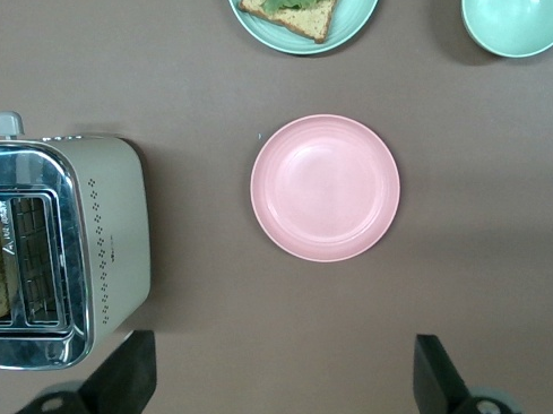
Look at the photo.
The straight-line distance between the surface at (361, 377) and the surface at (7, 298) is 47.0 cm.
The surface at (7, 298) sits 50.6 cm from the camera.
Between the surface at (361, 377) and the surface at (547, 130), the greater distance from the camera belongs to the surface at (361, 377).
